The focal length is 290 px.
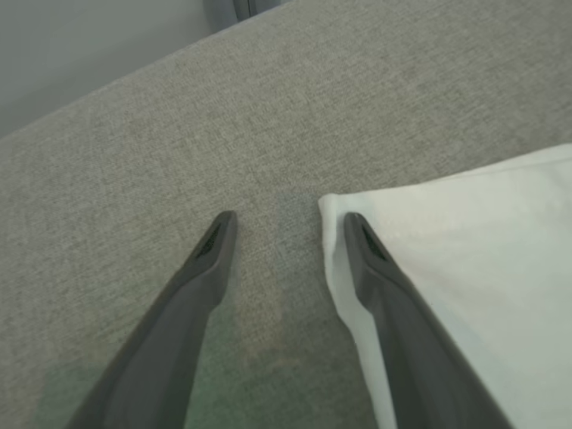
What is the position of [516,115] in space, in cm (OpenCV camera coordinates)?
(8.7, -3.7, 10.8)

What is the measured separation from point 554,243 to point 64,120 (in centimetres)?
18.6

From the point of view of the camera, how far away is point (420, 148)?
10.5cm

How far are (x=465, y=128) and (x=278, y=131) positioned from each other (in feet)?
0.228

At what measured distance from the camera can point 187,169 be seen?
0.105m

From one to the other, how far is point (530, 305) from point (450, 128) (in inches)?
2.55

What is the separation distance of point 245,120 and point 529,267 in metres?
0.110

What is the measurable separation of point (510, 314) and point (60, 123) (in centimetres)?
17.8

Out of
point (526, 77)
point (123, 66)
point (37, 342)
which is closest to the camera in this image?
point (37, 342)

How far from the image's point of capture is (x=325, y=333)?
91mm

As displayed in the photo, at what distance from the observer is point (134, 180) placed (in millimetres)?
104

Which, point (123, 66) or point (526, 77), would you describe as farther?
point (123, 66)

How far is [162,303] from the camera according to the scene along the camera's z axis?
2.72 inches

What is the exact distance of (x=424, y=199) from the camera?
10.0 centimetres

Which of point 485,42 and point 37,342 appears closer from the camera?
point 37,342

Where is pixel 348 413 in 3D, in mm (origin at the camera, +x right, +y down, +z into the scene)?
(18, 59, 87)

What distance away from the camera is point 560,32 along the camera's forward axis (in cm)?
12.0

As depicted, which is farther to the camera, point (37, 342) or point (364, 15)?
point (364, 15)

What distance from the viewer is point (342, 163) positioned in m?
0.104

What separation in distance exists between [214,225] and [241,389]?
0.050 metres

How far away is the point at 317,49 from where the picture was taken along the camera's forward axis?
4.71 inches

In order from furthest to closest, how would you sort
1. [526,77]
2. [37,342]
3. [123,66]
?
[123,66], [526,77], [37,342]

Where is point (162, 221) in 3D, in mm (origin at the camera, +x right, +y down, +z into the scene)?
(-43, 2, 100)
